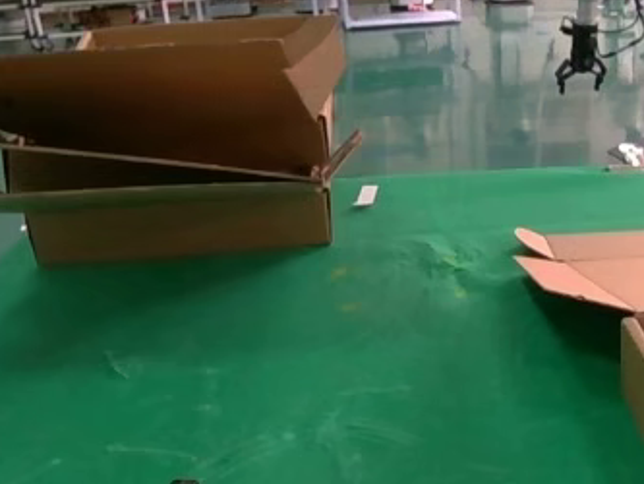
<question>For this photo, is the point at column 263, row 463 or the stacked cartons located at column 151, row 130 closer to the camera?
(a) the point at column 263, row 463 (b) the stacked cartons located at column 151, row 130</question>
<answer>(a)</answer>
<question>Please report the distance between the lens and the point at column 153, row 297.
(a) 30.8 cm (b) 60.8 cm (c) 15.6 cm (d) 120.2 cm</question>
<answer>(b)</answer>
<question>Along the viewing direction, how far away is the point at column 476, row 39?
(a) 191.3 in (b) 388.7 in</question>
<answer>(a)</answer>
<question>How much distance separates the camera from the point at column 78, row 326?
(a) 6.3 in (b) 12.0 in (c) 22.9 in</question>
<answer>(c)</answer>
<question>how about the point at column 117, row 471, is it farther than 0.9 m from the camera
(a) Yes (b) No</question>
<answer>(b)</answer>
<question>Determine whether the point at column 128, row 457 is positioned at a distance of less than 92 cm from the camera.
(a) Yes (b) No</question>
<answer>(a)</answer>
